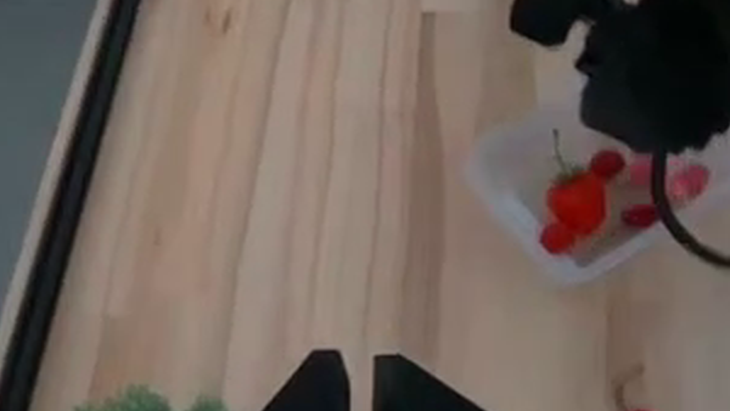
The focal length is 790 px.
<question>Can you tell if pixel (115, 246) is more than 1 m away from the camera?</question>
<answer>No.</answer>
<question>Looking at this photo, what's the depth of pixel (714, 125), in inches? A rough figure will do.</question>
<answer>Roughly 16 in.</answer>
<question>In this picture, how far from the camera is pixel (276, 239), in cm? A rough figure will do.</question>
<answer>Roughly 58 cm.</answer>
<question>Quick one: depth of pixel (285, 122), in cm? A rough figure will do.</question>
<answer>Roughly 64 cm.</answer>
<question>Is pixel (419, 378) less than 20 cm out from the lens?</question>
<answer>Yes.</answer>
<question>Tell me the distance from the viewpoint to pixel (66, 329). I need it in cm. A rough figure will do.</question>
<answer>Roughly 54 cm.</answer>
